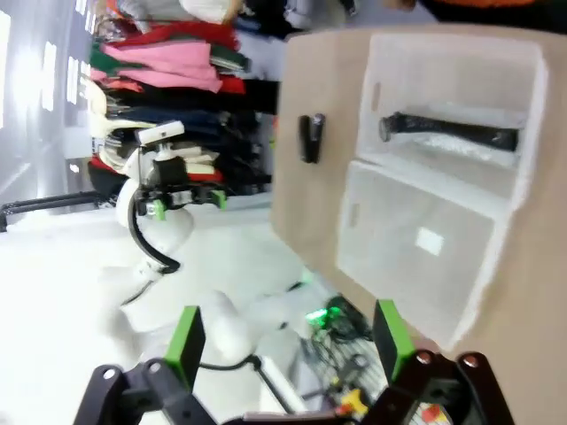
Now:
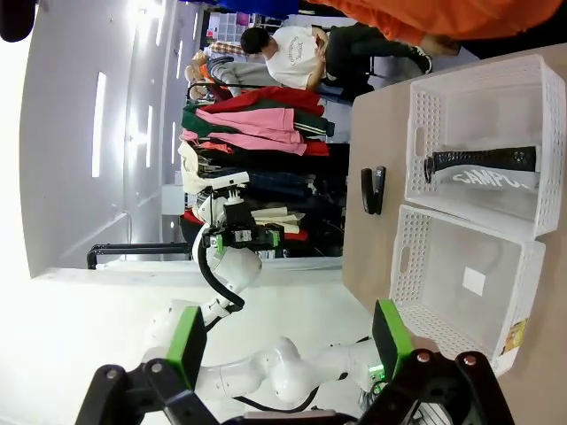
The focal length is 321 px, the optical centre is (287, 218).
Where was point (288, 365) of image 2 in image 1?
[228, 322]
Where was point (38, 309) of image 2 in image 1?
out of view
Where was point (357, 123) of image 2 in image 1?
[291, 66]
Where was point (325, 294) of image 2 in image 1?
[243, 235]
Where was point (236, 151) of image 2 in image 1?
[146, 90]
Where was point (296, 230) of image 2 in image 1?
[211, 171]
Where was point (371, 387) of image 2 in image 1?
[311, 334]
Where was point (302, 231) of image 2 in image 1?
[217, 171]
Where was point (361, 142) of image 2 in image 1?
[297, 87]
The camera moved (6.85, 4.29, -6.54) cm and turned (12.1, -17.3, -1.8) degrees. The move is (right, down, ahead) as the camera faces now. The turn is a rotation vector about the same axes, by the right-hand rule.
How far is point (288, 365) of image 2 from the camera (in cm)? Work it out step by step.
In image 1: (228, 322)
Lens distortion: too large to triangulate
Depth by eye ≈ 86.4 cm
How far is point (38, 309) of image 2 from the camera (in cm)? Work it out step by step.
In image 1: out of view, so can't triangulate
Depth by eye ≈ 162.7 cm
